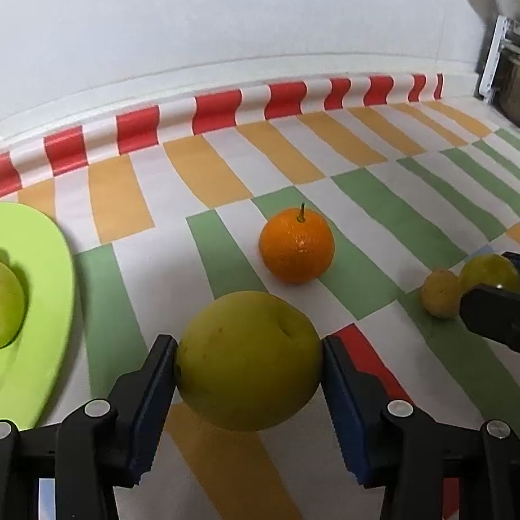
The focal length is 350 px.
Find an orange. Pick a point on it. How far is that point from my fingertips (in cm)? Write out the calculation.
Where the fingertips would meet: pixel (247, 344), depth ≈ 13.1 cm
Orange: pixel (297, 239), depth ≈ 17.3 cm
Forward = object depth − fingertip depth = 17.3 − 13.1 = 4.2 cm
Right of the fingertips ≈ 2.5 cm
Down from the fingertips ≈ -4.3 cm
Total distance = √(forward² + right² + down²) = √(4.2² + 2.5² + (-4.3)²) = 6.5 cm
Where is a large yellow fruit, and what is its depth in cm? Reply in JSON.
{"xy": [250, 353], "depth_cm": 9.7}
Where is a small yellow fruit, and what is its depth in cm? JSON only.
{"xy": [441, 292], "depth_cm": 15.9}
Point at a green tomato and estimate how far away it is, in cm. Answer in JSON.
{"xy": [492, 269], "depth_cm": 10.7}
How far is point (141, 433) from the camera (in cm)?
7.3
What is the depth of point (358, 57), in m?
0.346
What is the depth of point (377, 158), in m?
0.285
